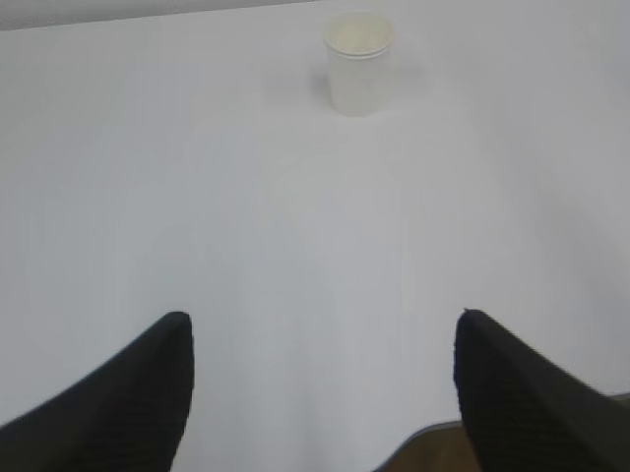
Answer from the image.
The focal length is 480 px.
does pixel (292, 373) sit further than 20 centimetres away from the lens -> Yep.
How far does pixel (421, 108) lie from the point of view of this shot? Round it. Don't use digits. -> Fifty-three centimetres.
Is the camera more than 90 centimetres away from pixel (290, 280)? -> Nope.
